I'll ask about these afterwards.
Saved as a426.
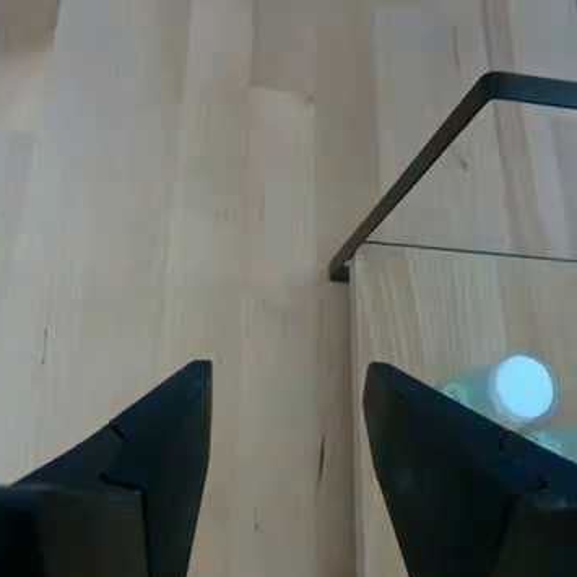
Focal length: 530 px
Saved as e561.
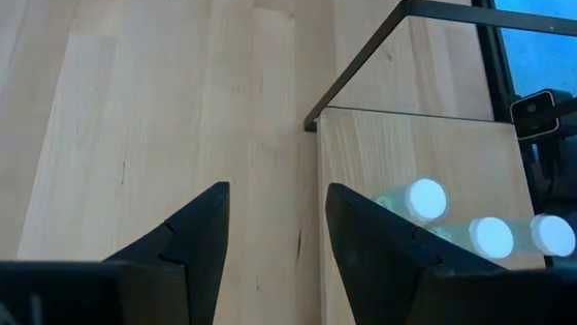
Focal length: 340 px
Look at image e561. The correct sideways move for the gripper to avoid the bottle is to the left.
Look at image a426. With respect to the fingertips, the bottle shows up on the right side of the frame.
